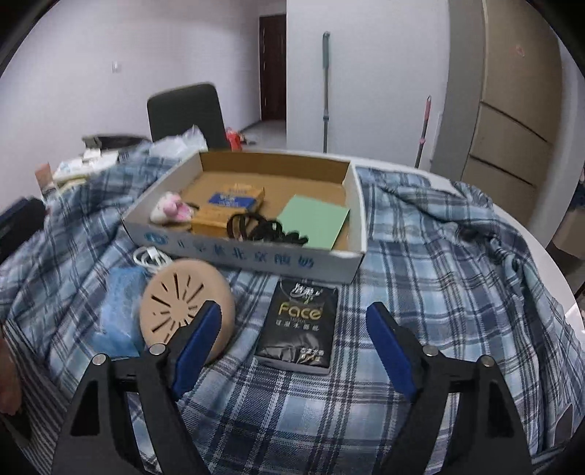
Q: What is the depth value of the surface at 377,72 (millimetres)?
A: 917 millimetres
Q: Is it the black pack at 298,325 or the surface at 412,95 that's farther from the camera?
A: the surface at 412,95
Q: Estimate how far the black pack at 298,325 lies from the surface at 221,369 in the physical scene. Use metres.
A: 0.06 metres
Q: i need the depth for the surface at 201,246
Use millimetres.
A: 186 millimetres
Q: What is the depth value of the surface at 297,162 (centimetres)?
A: 31 centimetres
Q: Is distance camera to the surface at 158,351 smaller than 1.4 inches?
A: no
